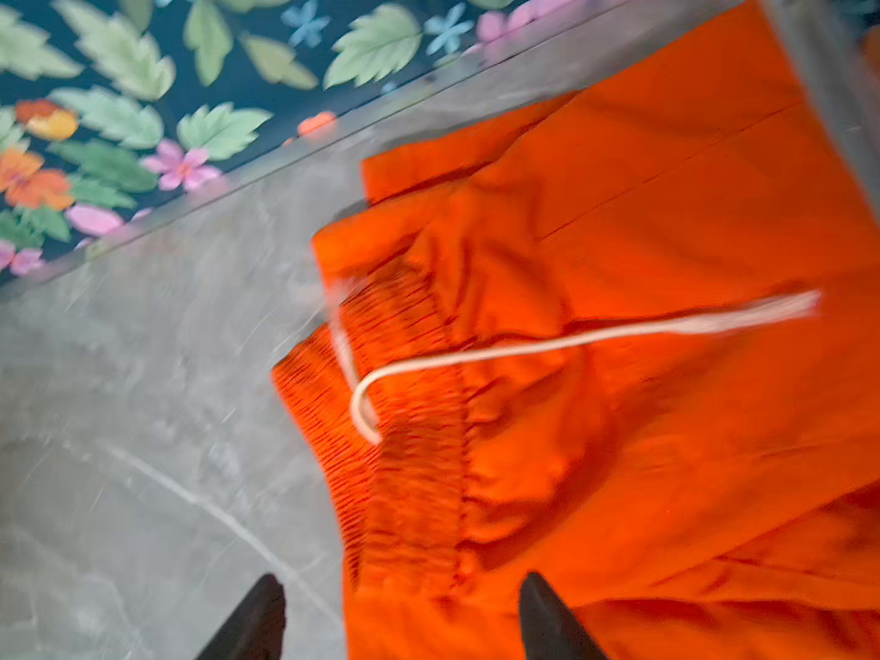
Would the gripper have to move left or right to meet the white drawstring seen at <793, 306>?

right

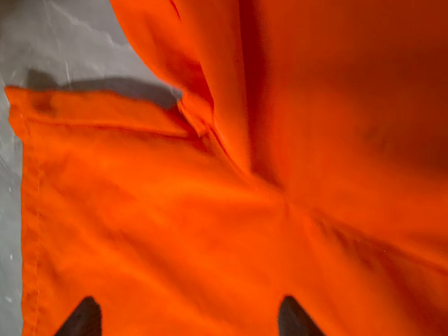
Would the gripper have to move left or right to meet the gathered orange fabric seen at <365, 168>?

right

